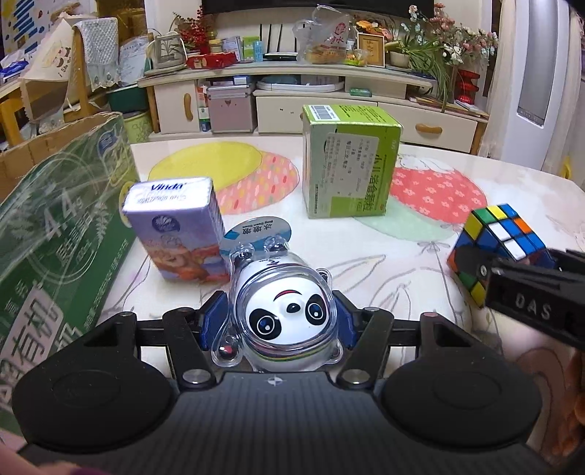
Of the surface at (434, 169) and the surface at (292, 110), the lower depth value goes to the surface at (434, 169).
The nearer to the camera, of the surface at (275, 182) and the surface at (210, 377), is the surface at (210, 377).
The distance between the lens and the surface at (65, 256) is 0.117 m.
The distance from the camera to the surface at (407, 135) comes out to 1.017 m.
